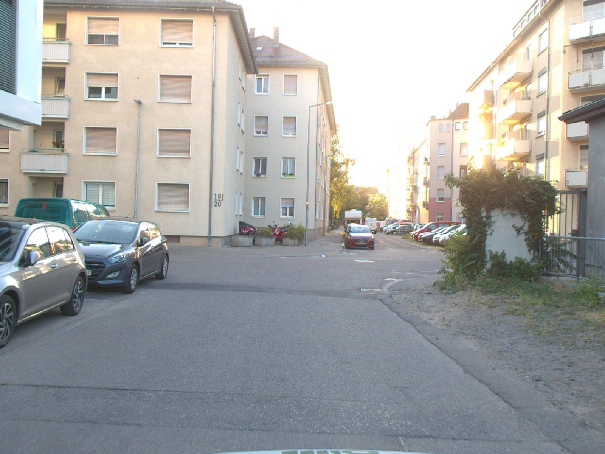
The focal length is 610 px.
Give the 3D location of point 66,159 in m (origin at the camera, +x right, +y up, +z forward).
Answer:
(-12.39, 3.41, 31.97)

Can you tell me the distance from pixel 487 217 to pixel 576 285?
8.95 ft

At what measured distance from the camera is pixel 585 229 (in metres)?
14.8

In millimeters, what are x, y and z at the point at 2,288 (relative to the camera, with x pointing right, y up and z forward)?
(-3536, -690, 7166)

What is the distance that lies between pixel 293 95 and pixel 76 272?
41097 millimetres

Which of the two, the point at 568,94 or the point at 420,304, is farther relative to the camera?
the point at 568,94

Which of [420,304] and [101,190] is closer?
[420,304]

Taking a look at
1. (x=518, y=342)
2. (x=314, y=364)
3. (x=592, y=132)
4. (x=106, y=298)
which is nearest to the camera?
(x=314, y=364)

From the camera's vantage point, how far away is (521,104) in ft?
148

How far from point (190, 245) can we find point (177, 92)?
7.78 meters

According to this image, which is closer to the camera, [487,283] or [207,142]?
[487,283]

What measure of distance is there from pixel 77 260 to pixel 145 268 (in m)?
6.23

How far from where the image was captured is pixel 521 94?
47676mm

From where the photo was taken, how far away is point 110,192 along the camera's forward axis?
32.6 metres

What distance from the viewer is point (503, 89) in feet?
165

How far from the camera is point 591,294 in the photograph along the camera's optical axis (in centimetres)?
1136

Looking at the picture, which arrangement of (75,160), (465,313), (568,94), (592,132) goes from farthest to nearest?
1. (568,94)
2. (75,160)
3. (592,132)
4. (465,313)

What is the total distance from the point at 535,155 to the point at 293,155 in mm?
18100

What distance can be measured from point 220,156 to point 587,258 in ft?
70.6

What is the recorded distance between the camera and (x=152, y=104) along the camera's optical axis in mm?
32207

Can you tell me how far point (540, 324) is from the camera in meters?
8.94

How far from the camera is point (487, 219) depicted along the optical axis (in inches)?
571

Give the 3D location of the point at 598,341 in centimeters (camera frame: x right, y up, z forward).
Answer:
(363, -134, 753)
